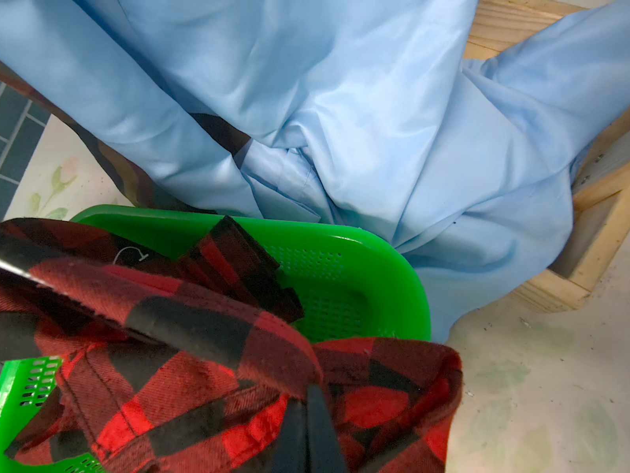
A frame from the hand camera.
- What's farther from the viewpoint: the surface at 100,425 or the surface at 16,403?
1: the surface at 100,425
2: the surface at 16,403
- 2
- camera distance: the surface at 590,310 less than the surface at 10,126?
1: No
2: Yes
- 2
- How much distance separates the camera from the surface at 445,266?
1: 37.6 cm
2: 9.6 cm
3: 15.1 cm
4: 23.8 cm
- 4
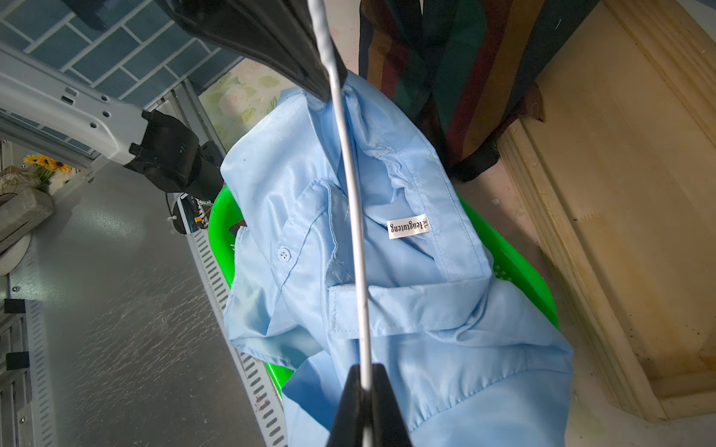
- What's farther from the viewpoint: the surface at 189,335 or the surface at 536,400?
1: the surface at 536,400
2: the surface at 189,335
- 2
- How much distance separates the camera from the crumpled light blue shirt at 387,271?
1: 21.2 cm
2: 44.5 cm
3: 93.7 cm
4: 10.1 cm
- 1
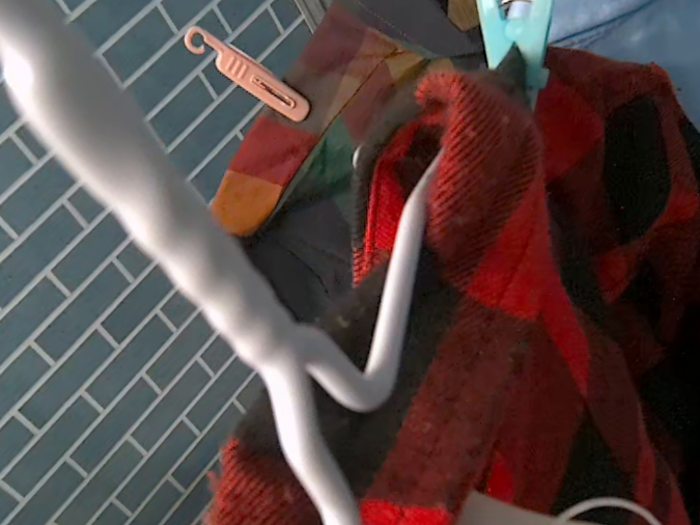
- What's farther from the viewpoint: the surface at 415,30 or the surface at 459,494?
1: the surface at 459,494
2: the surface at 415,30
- 2
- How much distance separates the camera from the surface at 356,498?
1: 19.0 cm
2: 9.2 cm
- 2
